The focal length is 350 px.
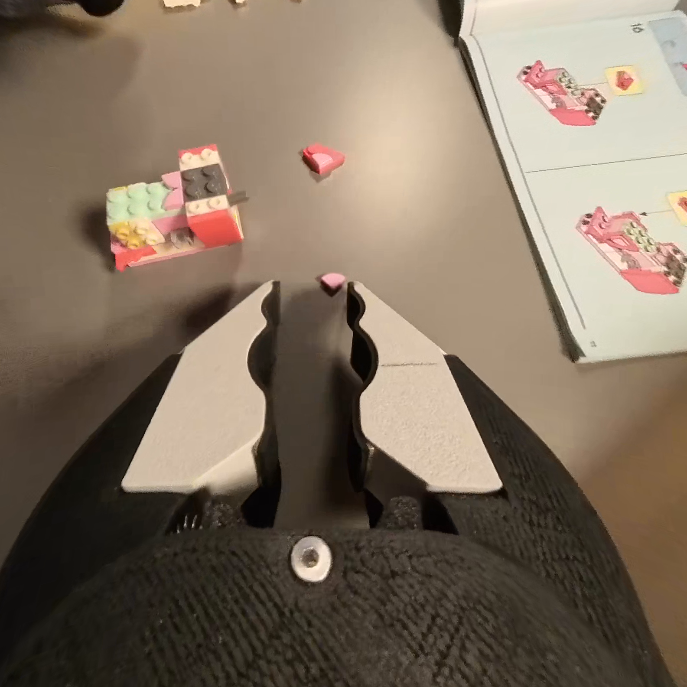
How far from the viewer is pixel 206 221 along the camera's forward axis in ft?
0.415

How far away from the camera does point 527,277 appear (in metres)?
0.163

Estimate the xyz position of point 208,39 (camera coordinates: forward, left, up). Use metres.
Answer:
(0.197, 0.084, 0.191)

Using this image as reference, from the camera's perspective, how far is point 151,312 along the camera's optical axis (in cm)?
15.2

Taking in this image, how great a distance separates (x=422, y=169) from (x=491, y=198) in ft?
0.122

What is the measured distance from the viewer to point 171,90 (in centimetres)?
18.6

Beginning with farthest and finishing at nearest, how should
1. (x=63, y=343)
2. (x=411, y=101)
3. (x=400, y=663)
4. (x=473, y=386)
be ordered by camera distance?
1. (x=411, y=101)
2. (x=63, y=343)
3. (x=473, y=386)
4. (x=400, y=663)

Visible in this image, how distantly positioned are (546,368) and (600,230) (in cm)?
7.4

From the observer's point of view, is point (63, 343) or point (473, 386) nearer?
point (473, 386)

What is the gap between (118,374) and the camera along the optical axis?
0.476ft

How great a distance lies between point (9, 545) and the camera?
12.8 cm

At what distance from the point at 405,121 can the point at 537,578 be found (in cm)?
20.2

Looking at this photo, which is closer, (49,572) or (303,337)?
(49,572)

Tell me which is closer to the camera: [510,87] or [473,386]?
[473,386]

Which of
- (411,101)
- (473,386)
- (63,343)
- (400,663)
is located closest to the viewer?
(400,663)

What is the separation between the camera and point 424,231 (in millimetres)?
168

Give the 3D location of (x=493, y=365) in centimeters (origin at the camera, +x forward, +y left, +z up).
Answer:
(15.3, -6.2, -0.8)

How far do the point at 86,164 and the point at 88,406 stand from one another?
5.17 inches

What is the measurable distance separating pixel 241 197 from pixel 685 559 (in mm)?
212

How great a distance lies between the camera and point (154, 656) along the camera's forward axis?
0.043m

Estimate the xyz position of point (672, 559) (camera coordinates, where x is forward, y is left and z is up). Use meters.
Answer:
(0.137, -0.112, -0.073)

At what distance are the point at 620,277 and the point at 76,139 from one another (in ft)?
0.931

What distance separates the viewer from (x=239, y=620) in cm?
4.6
